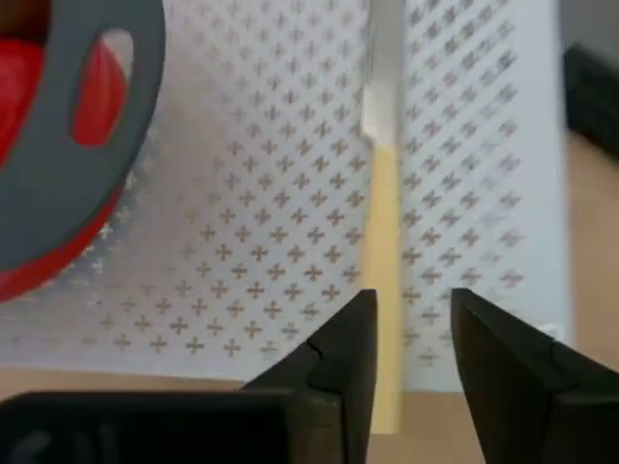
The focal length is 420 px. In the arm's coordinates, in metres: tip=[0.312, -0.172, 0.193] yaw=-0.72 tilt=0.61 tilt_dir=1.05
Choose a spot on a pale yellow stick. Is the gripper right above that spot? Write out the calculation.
Pale yellow stick: at (379, 250)
Going straight down, the gripper lands at: (418, 317)
Gap right in the picture ≈ -0.015 m
Gap up in the picture ≈ 0.024 m
Picture right, in the arm's axes = (cos(yaw), sin(yaw)) = (cos(-0.72), sin(-0.72)) = (0.752, -0.659)
Picture up, in the arm's axes = (-sin(yaw), cos(yaw)) = (0.659, 0.752)
Move = gap right * picture right + gap up * picture up = -0.015 * (0.752, -0.659) + 0.024 * (0.659, 0.752) = (0.005, 0.028) m
New position = tip + move = (0.312, -0.172) + (0.005, 0.028) = (0.317, -0.144) m
Length of the move = sqrt(0.005^2 + 0.028^2) = 0.028 m
Lined up (within 0.02 m)? 0.028 >= 0.02, so no
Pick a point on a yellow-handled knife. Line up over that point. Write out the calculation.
Yellow-handled knife: at (386, 56)
Going straight down, the gripper lands at: (418, 317)
Gap right in the picture ≈ -0.012 m
Gap up in the picture ≈ 0.117 m
Picture right, in the arm's axes = (cos(yaw), sin(yaw)) = (cos(-0.72), sin(-0.72)) = (0.752, -0.659)
Picture up, in the arm's axes = (-sin(yaw), cos(yaw)) = (0.659, 0.752)
Move = gap right * picture right + gap up * picture up = -0.012 * (0.752, -0.659) + 0.117 * (0.659, 0.752) = (0.068, 0.096) m
New position = tip + move = (0.312, -0.172) + (0.068, 0.096) = (0.380, -0.076) m
Length of the move = sqrt(0.068^2 + 0.096^2) = 0.118 m
Lined up before moving (within 0.02 m)? 0.118 >= 0.02, so no
